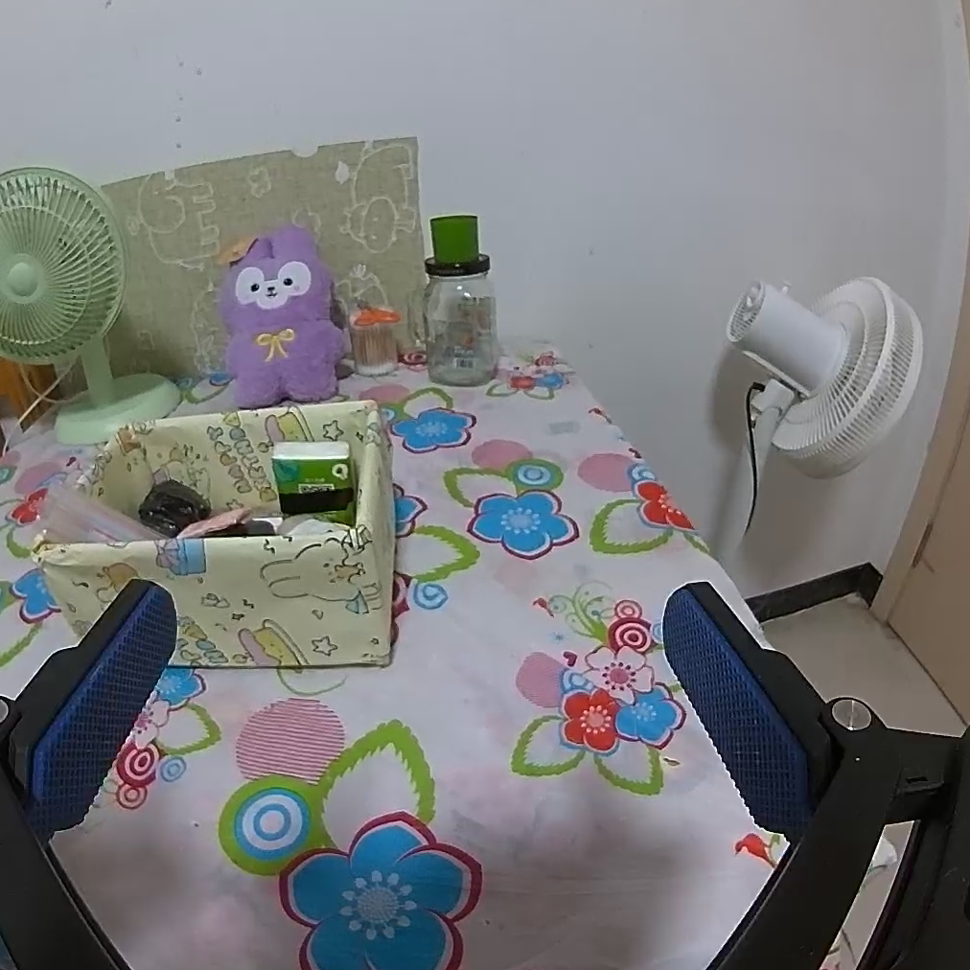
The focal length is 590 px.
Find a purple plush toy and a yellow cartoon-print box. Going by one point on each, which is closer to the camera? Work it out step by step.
Purple plush toy: at (276, 290), depth ≈ 65.6 cm
Yellow cartoon-print box: at (255, 598), depth ≈ 28.8 cm
Comparison: 28.8 < 65.6
Answer: yellow cartoon-print box
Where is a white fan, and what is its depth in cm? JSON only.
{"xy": [845, 356], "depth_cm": 61.1}
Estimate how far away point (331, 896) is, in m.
0.190
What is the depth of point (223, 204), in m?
0.697
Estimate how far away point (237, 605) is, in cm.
28.9
